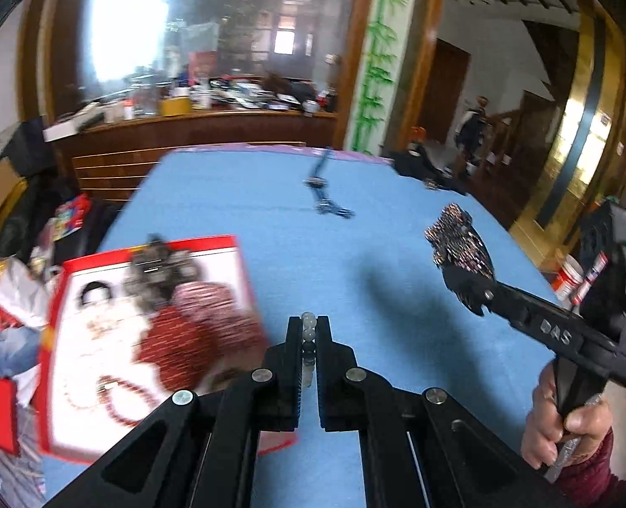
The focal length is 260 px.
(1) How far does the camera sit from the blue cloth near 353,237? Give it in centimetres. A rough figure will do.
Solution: Around 42 cm
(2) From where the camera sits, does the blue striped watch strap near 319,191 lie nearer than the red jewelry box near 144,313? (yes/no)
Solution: No
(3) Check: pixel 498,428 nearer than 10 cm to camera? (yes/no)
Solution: No
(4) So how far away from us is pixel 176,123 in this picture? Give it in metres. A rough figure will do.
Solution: Around 0.67 m
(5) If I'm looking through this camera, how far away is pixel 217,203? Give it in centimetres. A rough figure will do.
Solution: Around 44 cm
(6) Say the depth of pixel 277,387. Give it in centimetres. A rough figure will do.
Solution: Around 8 cm
